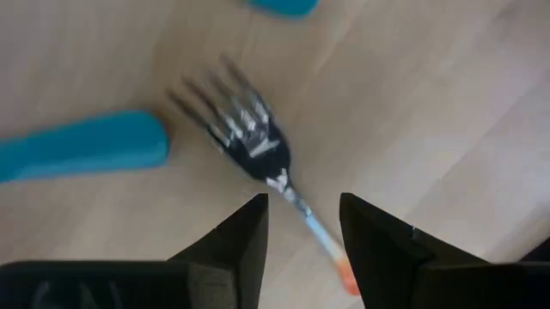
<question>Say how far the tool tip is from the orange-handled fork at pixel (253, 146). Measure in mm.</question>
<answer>About 31mm</answer>
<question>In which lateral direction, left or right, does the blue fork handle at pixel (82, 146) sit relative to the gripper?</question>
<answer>Left</answer>
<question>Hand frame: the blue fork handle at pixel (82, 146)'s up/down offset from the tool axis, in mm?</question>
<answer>Up: 30mm</answer>
